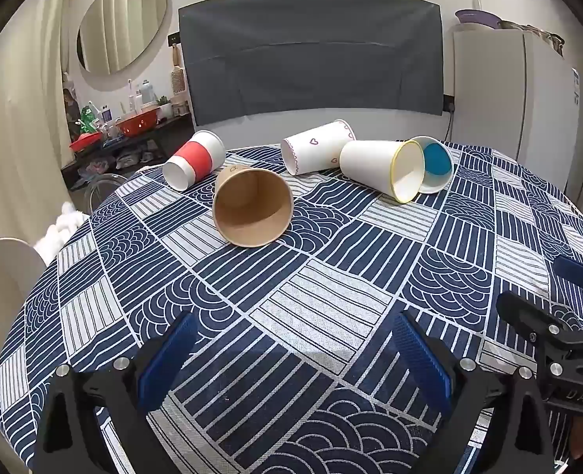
Operator: Depth of the round table located at (333, 303) from the viewer?
[1] 15.9 centimeters
[2] 53.2 centimeters
[3] 8.7 centimeters
[4] 29.1 centimeters
Robot: 1
Operator: Between the cluttered shelf located at (125, 122) and the red-banded cup located at (194, 159), how far is it?
[1] 60.4 centimeters
[2] 90.1 centimeters
Robot: 1
Operator: Checking: how far is the yellow-rimmed white cup located at (380, 168) from the brown cup located at (252, 207)?
[1] 14.3 centimeters
[2] 7.1 centimeters
[3] 28.9 centimeters
[4] 58.1 centimeters
Robot: 1
Operator: Pick the farther one: the red-banded cup located at (194, 159) or the yellow-rimmed white cup located at (380, 168).
[1] the red-banded cup
[2] the yellow-rimmed white cup
Robot: 1
Operator: Which lies at the greater depth: the cluttered shelf located at (125, 122) or the heart-print cup located at (317, 145)?
[1] the heart-print cup
[2] the cluttered shelf
Robot: 2
Operator: I need to know if the spot at pixel (187, 216) is closer than 10 centimeters to the camera.
[1] Yes
[2] No
Robot: 2
Operator: In three-dimensional space, how far apart are the spot at pixel (249, 205) and the round table located at (333, 303)?
[1] 9.3 centimeters
[2] 14.9 centimeters
Robot: 2
Operator: Estimate the true distance between the spot at pixel (244, 361) and the heart-print cup located at (317, 145).
[1] 49.1 centimeters
[2] 14.1 centimeters
[3] 7.6 centimeters
[4] 26.3 centimeters
Robot: 4
